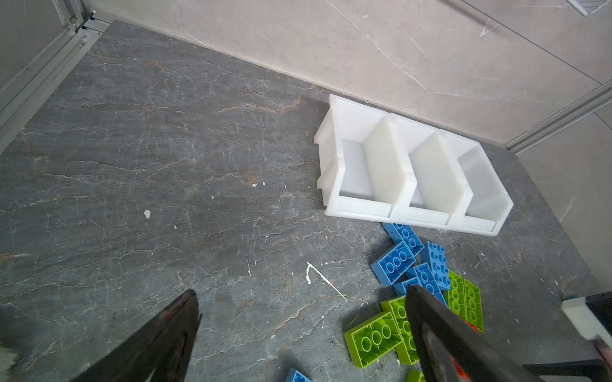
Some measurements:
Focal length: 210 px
Tearing strips off a print of this image starting at its bottom, which of the blue brick at x=400, y=232 or the green lego at x=375, y=337 is torn away first?

the green lego

From the camera's view, which side of the gripper, left or right, is opposite the side the blue brick at x=400, y=232 is on?

left

If the photo were flipped upside down, which of the blue brick at x=400, y=232 or the green lego at x=375, y=337 would end up nearer the bottom edge?

the blue brick

From the camera's view, if a tape measure were pulled out from the blue brick at x=400, y=232 to reach the gripper, which way would it extend, right or left?

left

